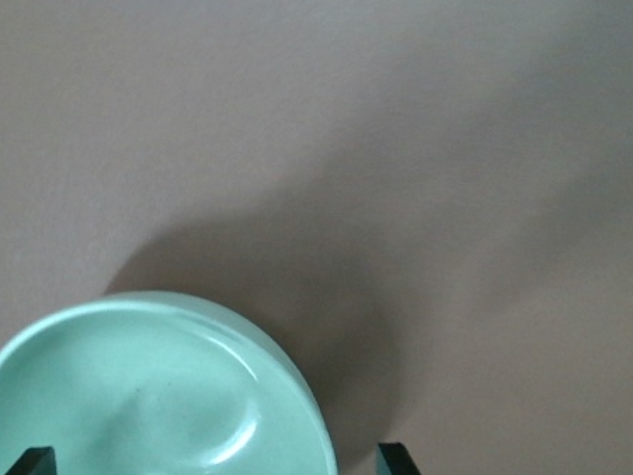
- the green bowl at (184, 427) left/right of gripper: left
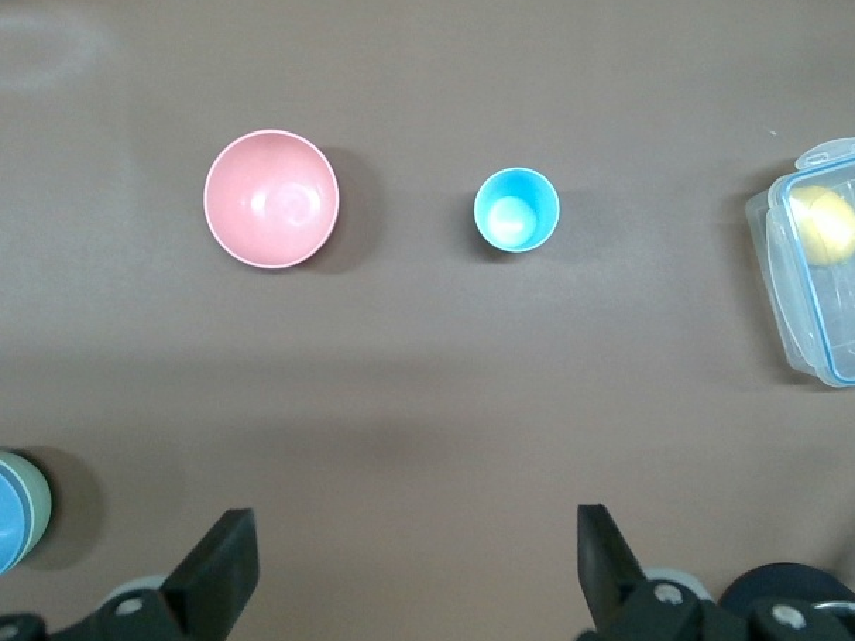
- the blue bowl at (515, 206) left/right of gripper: right
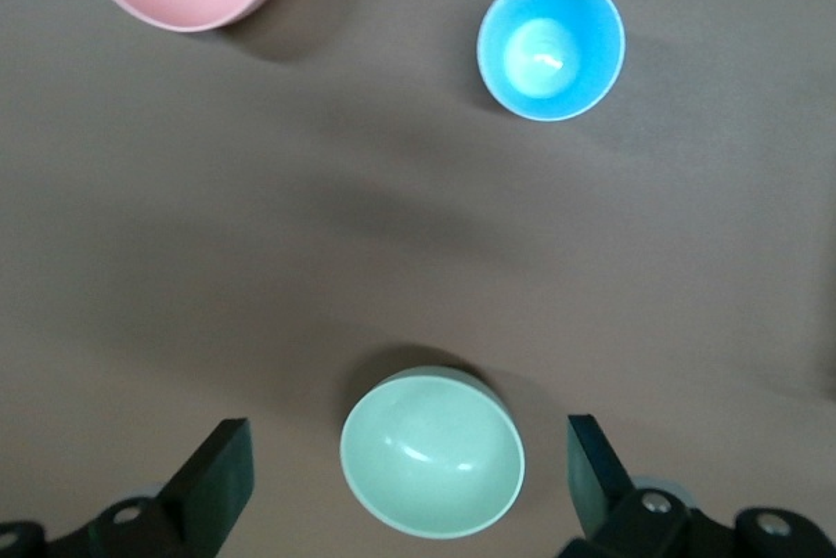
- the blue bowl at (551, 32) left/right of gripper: right
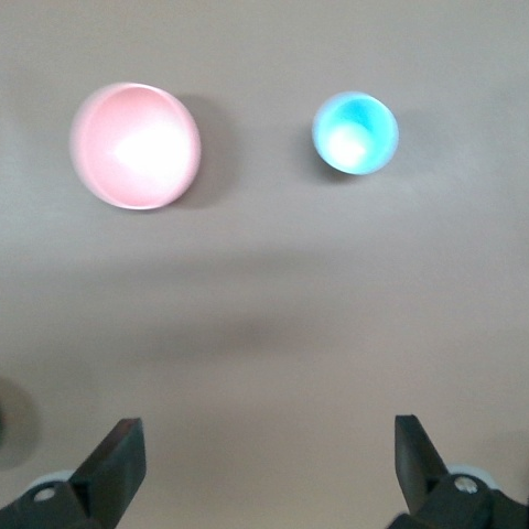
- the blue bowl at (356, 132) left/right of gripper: right
